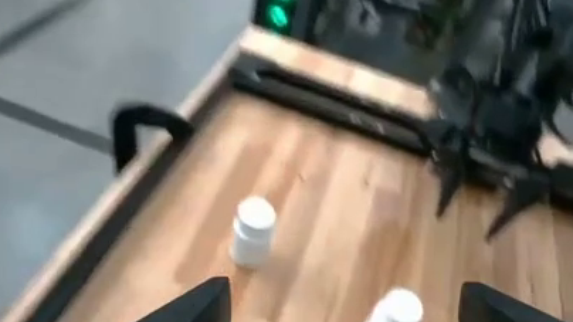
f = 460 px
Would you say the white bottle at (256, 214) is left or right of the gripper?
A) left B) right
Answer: A
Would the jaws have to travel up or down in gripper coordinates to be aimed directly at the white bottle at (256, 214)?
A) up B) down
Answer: B
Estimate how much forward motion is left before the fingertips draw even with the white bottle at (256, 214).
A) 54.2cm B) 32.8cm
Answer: B
